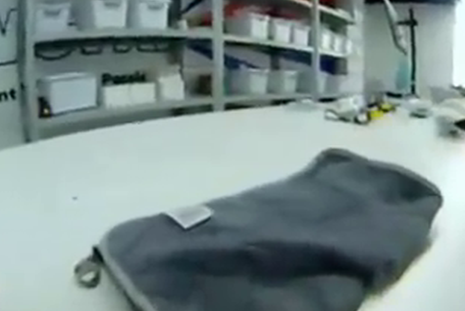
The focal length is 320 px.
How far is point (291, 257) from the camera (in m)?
0.21
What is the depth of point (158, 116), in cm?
290.7
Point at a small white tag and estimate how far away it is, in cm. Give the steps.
Position in the image: (191, 217)
Edges: (173, 221), (213, 211)
Size in the image = sqrt((213 - 173)^2 + (221 - 211)^2) = 41 px
Physical size ≈ 3.5 cm
Depth = focal length * physical size / size in the image = 320 * 3.5 / 41 = 27.3 cm
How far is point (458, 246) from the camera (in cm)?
26.6
